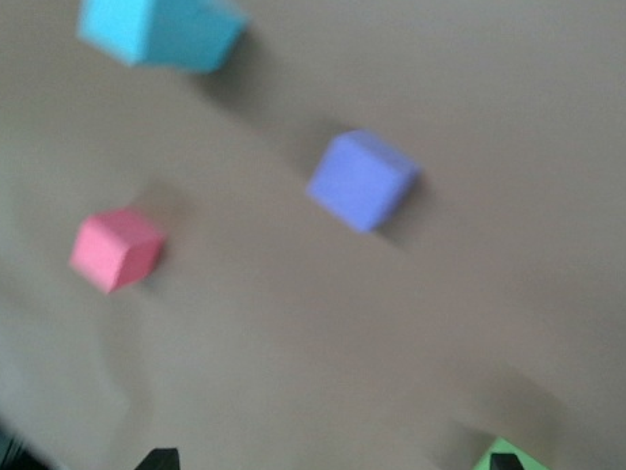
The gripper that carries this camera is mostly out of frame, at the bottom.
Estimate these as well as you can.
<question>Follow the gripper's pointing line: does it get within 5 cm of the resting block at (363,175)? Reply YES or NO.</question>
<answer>NO</answer>
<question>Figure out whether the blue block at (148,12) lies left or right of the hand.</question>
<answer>left</answer>
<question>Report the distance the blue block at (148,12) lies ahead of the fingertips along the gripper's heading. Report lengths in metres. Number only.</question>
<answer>0.263</answer>
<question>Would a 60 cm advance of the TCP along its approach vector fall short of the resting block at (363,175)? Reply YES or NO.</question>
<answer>NO</answer>
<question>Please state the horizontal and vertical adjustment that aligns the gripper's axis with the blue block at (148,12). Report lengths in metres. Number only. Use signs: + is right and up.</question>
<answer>[-0.159, 0.229]</answer>
